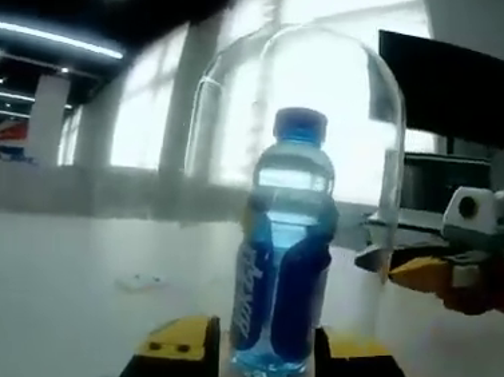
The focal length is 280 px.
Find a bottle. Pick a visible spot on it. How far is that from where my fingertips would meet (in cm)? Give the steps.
Where the fingertips would meet: pixel (269, 310), depth ~ 12.4 cm
Bottle: pixel (292, 214), depth ~ 18.1 cm
Ahead = object depth - fingertip depth = 18.1 - 12.4 = 5.7 cm
Right of the fingertips ~ 1.3 cm
Down from the fingertips ~ -4.2 cm
Distance = sqrt(ahead**2 + right**2 + down**2) = sqrt(5.7**2 + 1.3**2 + (-4.2)**2) = 7.2 cm
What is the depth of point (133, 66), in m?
3.530
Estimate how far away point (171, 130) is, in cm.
253.4
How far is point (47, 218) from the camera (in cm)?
68.3
